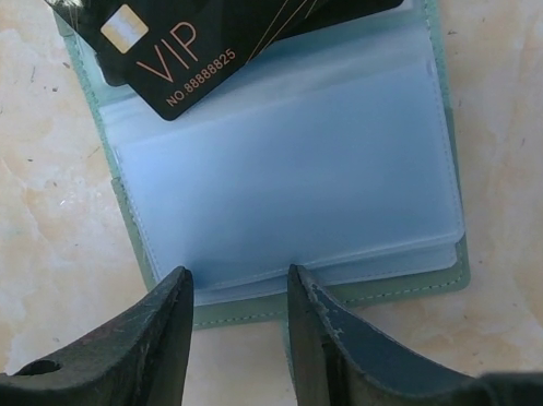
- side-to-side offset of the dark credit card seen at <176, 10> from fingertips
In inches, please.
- Just about 0.6 in left.
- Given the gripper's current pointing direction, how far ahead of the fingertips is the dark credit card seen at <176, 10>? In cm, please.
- Roughly 3.3 cm.
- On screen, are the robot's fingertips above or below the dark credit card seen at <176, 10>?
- In the photo, the robot's fingertips are below the dark credit card seen at <176, 10>.
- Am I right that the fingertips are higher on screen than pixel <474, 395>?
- Yes.
